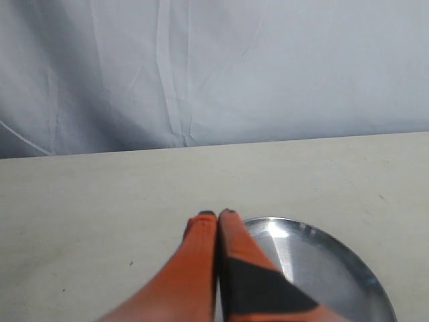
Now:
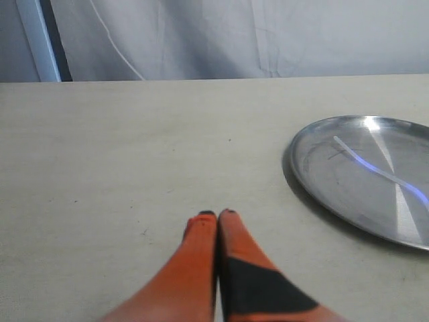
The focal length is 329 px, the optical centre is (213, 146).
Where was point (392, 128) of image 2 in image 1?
[295, 236]
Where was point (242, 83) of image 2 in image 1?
[151, 158]
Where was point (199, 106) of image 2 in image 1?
[99, 203]
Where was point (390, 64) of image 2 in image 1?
[297, 127]
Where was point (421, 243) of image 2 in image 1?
out of view
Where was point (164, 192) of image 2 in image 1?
out of view
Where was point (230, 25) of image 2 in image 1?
[137, 94]
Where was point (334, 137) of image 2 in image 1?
hidden
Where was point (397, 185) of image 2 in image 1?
out of view
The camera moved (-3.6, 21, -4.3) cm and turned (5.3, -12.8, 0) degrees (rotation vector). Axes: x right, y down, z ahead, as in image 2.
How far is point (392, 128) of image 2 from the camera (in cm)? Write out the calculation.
Match in image 1: (295, 236)
Lens distortion: small
With the camera's turn undone = (295, 236) rotated by (-5.3, 12.8, 0) degrees = (383, 280)
Disparity in y = 280 - 128 = 152 px
Pixels from centre = 280 - 146 = 134 px
Depth = (focal length * move down - pixels from centre * move ahead) / disparity = (329 * 21 - 134 * (-4.3)) / 152 = (6909 - (-576.2)) / 152 = 7485.2 / 152 = 49.2 cm
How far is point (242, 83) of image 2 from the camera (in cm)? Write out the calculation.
Match in image 1: (151, 158)
Lens distortion: small
With the camera's turn undone = (151, 158) rotated by (-5.3, 12.8, 0) degrees = (225, 188)
Disparity in y = 188 - 83 = 105 px
Pixels from centre = 188 - 146 = 42 px
Depth = (focal length * move down - pixels from centre * move ahead) / disparity = (329 * 21 - 42 * (-4.3)) / 105 = (6909 - (-180.6)) / 105 = 7089.6 / 105 = 67.5 cm
